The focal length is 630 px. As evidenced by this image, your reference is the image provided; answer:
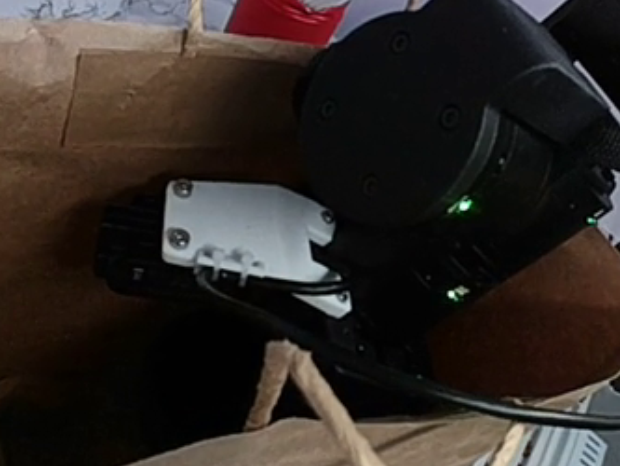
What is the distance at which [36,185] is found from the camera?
231 millimetres

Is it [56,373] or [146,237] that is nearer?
[146,237]

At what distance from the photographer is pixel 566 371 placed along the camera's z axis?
26.2cm

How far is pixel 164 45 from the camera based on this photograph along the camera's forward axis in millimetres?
207

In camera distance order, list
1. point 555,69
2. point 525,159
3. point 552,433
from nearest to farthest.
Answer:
point 555,69 → point 525,159 → point 552,433

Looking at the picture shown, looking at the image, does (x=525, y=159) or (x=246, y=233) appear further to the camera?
(x=246, y=233)

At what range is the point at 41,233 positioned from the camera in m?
0.255

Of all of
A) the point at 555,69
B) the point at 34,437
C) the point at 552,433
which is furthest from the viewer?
the point at 552,433

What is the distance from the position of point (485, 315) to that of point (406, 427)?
12.2cm

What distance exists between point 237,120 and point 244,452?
12.4cm

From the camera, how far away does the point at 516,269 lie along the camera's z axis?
22.1cm

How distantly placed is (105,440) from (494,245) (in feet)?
0.947

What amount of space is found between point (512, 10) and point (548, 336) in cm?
17.6

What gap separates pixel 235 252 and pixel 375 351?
2.73 inches

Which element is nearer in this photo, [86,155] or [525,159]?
[525,159]

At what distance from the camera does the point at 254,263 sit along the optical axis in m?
0.223

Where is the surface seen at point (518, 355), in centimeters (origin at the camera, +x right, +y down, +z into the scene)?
(9.8, 6.0, 28.6)

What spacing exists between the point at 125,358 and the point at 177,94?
0.214 m

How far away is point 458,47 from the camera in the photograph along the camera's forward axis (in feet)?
0.478

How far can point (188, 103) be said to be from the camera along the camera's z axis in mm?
228

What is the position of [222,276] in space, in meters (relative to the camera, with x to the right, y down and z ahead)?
(-0.031, 0.015, 0.220)

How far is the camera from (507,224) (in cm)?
17.8

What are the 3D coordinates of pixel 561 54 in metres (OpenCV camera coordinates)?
(0.065, -0.046, 0.150)
